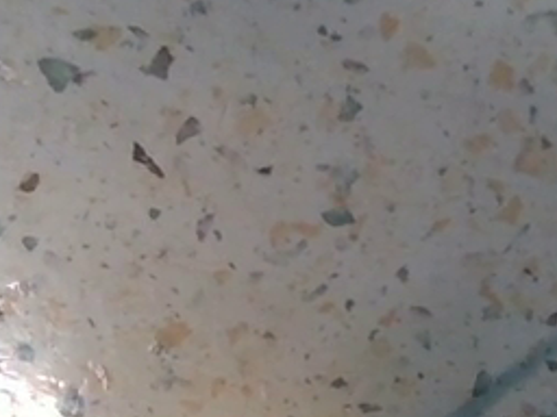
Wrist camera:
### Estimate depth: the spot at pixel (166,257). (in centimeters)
The z-distance from the camera to the spot at pixel (166,257) is 9.3 centimeters.

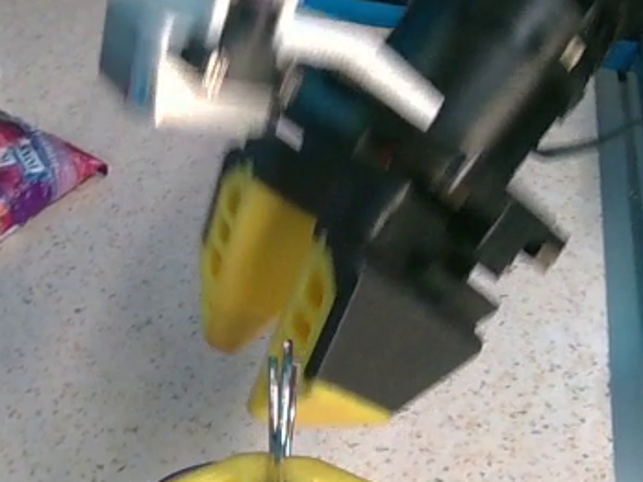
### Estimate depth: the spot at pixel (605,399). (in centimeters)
The z-distance from the camera to the spot at pixel (605,399) is 38.1 centimeters.

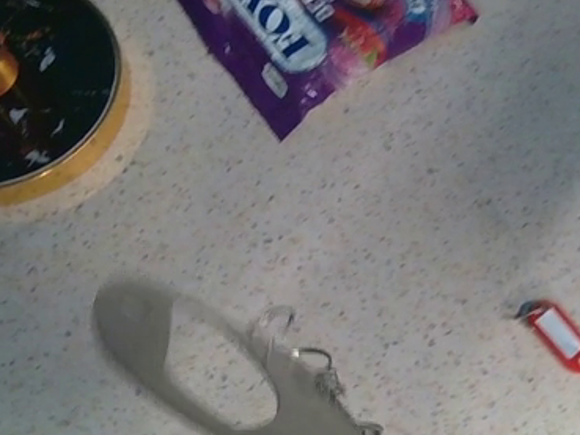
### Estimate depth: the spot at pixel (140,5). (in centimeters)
The z-distance from the camera to the spot at pixel (140,5) is 44.0 centimeters.

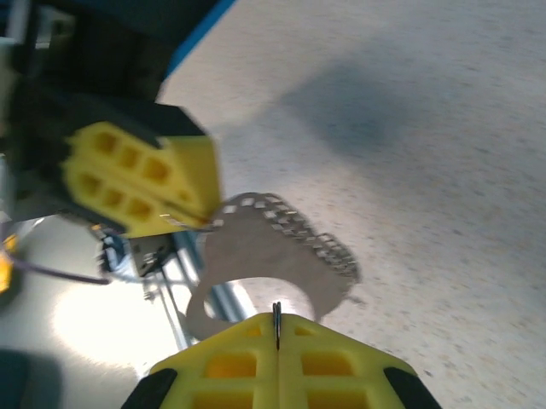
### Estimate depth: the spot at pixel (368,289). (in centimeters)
The z-distance from the camera to the spot at pixel (368,289) is 28.8 centimeters.

